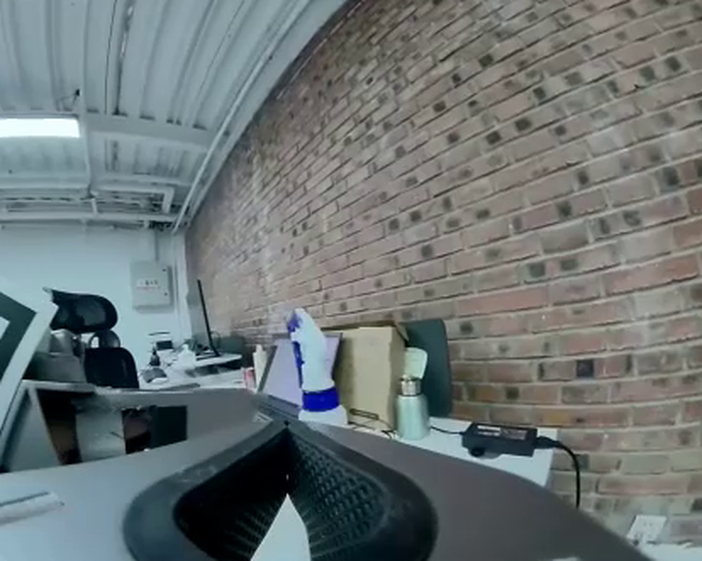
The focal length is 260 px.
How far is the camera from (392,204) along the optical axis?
32.30 inches

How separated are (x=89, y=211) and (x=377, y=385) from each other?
3105 millimetres

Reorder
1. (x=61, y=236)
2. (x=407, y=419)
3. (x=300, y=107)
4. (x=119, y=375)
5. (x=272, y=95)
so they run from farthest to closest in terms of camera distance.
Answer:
(x=61, y=236), (x=272, y=95), (x=300, y=107), (x=119, y=375), (x=407, y=419)

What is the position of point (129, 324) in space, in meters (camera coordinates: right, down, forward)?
(-2.336, 0.477, 2.075)

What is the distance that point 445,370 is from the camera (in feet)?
1.85

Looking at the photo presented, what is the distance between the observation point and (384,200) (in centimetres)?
84.2

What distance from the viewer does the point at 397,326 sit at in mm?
602

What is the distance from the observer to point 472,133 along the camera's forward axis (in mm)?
644

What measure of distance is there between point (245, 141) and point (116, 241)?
2026 mm

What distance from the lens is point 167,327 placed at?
7.753 ft

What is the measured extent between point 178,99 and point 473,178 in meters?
1.97

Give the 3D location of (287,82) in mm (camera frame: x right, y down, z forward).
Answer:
(-298, -1108, 1197)

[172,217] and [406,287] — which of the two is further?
[172,217]

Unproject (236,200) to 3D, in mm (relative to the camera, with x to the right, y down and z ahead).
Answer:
(-769, -563, 1606)

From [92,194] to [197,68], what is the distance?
145.0cm

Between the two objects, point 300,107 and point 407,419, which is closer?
point 407,419

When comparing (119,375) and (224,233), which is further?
(224,233)

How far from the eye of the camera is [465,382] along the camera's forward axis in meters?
0.66

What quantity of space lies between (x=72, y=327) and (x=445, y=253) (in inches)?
45.25

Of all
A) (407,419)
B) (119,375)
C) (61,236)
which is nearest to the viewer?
(407,419)

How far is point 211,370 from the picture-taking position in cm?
123.1

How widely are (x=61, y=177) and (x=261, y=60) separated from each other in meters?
2.03

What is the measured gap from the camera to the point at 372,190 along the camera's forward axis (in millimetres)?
870
